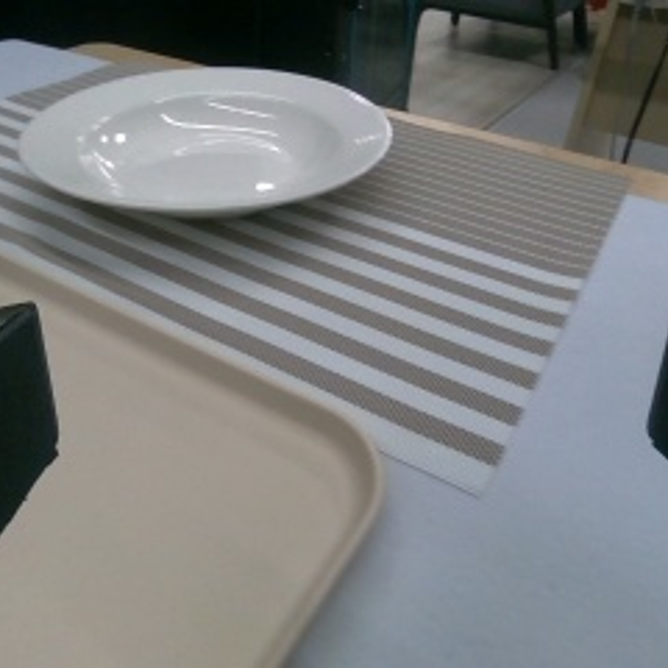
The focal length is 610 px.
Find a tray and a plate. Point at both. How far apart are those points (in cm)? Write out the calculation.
Tray: pixel (176, 549), depth ≈ 18.2 cm
Plate: pixel (199, 143), depth ≈ 40.4 cm
Offset across the image ≈ 19.5 cm
Depth offset = 40.4 − 18.2 = 22.2 cm
Total distance = √(offset across the image² + depth offset²) = √(19.5² + 22.2²) = 29.5 cm
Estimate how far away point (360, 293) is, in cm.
29.0
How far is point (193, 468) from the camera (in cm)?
20.5
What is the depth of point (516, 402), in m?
0.237
